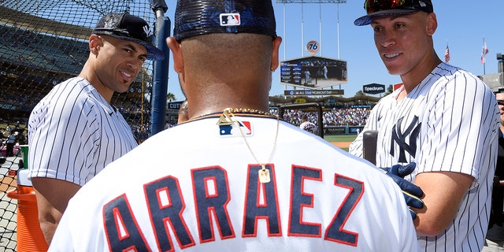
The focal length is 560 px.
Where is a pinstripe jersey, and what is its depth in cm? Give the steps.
Position in the image: (75, 133)
Edge pixels: (28, 167), (115, 108)
Apparent size = sqrt((115 - 28)**2 + (167 - 108)**2) = 105 px
Physical size ~ 32.4 cm
Distance from the camera = focal length * physical size / apparent size = 560 * 32.4 / 105 = 172.8 cm
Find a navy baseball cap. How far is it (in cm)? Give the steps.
Position in the image: (129, 31)
Edge pixels: (101, 17), (164, 54)
Apparent size = sqrt((164 - 101)**2 + (54 - 17)**2) = 73 px
Physical size ~ 26.1 cm
Distance from the camera = focal length * physical size / apparent size = 560 * 26.1 / 73 = 200.2 cm
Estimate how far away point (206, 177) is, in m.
0.977
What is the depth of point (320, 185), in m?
0.993
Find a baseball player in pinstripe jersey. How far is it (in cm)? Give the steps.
Position in the image: (87, 116)
Edge pixels: (41, 227), (134, 16)
Apparent size = sqrt((134 - 41)**2 + (227 - 16)**2) = 231 px
Physical size ~ 72.7 cm
Distance from the camera = focal length * physical size / apparent size = 560 * 72.7 / 231 = 176.2 cm
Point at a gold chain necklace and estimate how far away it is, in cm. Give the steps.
Position in the image: (233, 120)
Edge pixels: (231, 108), (270, 180)
Apparent size = sqrt((270 - 231)**2 + (180 - 108)**2) = 82 px
Physical size ~ 14.9 cm
Distance from the camera = focal length * physical size / apparent size = 560 * 14.9 / 82 = 101.8 cm
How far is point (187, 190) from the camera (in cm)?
97.7
